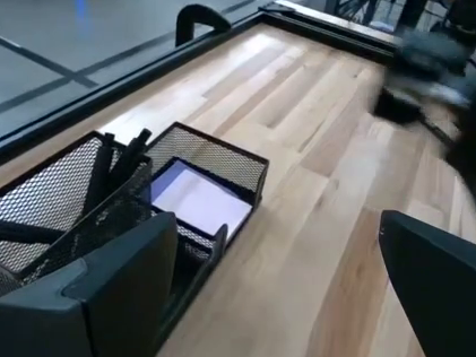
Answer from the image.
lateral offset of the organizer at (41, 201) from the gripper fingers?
Left: 14.2cm
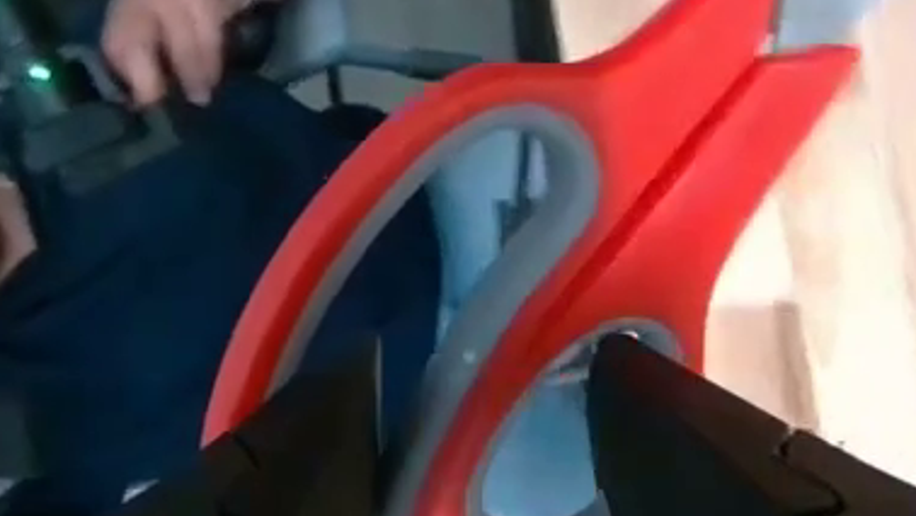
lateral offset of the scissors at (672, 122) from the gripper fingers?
Right: 2.1cm
